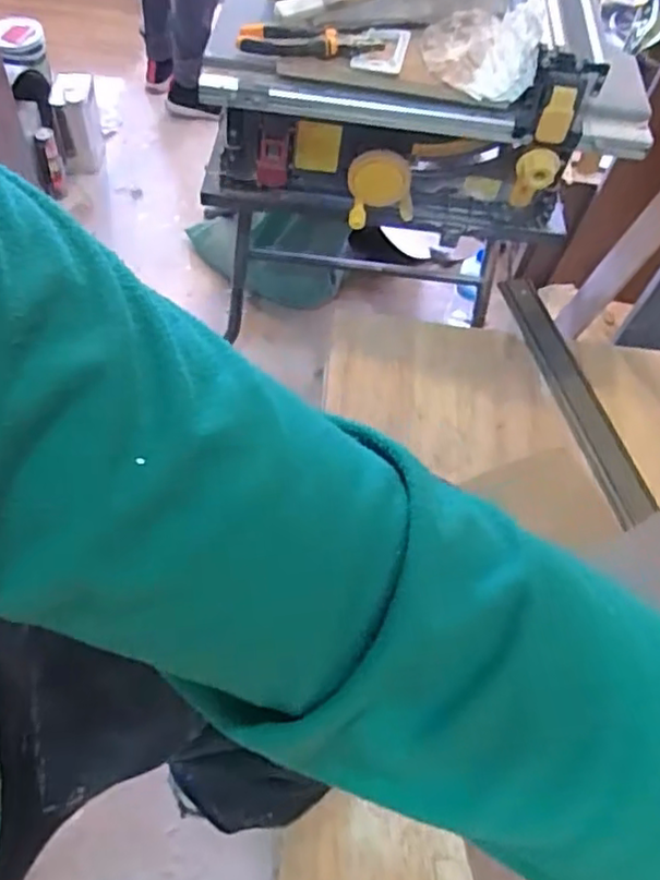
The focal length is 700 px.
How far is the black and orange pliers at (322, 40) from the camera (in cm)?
95.7
